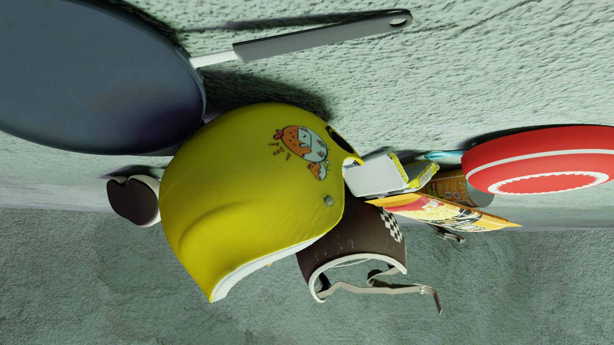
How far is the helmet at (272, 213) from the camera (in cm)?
46.8
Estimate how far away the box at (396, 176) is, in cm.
75.6
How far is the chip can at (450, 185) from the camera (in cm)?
85.9
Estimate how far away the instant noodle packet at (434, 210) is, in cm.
78.4
